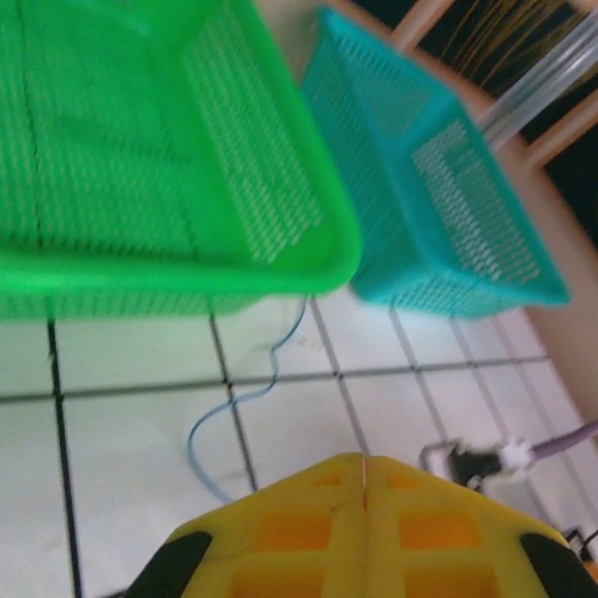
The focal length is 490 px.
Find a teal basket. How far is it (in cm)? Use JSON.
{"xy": [455, 248], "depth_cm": 62.5}
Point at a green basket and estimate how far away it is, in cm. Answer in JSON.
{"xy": [145, 167], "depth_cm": 37.0}
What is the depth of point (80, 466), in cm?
24.2
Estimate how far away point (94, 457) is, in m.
0.25
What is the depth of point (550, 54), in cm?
72.3
